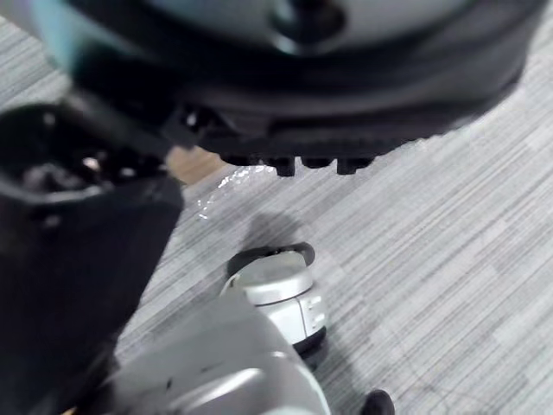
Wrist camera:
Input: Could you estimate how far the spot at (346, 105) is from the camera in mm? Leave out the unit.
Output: 64
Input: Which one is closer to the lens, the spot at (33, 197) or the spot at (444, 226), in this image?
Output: spot at (33, 197)
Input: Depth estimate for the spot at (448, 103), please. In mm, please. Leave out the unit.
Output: 70
